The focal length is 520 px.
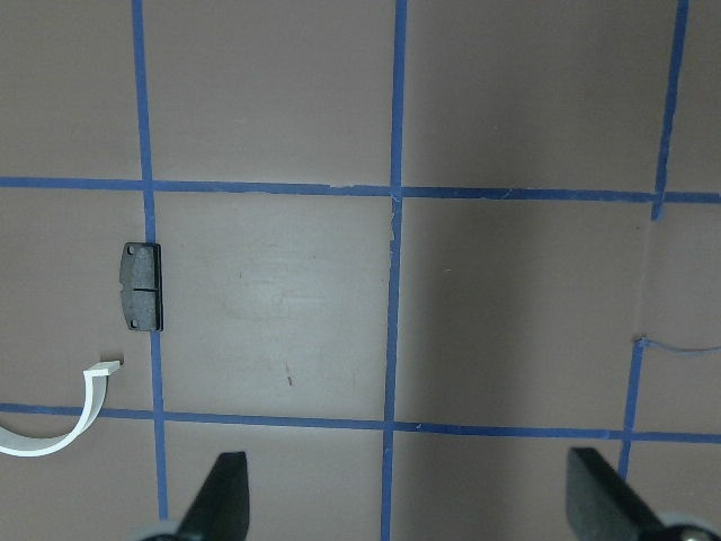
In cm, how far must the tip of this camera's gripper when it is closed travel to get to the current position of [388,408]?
37.9

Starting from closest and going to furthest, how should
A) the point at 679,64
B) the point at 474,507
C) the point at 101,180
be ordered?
the point at 679,64 < the point at 101,180 < the point at 474,507

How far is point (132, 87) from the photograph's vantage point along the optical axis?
19.08 inches

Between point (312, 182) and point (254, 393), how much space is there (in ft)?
0.732

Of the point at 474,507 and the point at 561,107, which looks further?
the point at 474,507

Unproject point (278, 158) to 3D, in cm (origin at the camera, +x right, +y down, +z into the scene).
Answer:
(-7.9, -10.7, 49.0)

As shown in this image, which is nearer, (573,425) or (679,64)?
(679,64)

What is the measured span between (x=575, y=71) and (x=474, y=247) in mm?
178

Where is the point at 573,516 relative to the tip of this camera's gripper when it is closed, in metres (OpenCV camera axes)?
(0.044, 0.008, -0.020)

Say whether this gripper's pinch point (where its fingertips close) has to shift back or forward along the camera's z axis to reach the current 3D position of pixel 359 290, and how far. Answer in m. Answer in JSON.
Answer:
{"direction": "forward", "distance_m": 0.350}

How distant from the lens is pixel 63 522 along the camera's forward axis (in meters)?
0.573

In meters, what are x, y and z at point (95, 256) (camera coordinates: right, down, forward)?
(-0.265, -0.016, 0.517)

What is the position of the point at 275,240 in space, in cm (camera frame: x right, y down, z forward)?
(-8.5, -3.1, 50.5)

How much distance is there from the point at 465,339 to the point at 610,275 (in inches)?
5.85

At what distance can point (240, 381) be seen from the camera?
533 mm

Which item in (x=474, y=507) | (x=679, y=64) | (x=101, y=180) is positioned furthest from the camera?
(x=474, y=507)

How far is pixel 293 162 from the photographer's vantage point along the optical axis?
490 millimetres

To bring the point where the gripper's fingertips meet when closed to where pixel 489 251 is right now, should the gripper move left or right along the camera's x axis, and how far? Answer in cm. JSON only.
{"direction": "right", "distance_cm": 10.7}

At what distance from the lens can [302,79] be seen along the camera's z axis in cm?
47.6

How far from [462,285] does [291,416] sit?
0.220 m

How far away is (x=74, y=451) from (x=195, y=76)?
0.409m

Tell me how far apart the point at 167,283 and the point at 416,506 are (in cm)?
34.5

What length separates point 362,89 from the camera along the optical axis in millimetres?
475

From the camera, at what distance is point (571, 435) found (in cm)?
52.7

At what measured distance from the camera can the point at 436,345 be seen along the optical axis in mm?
516

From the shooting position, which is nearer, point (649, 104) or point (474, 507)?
point (649, 104)

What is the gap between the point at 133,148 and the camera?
1.625 ft
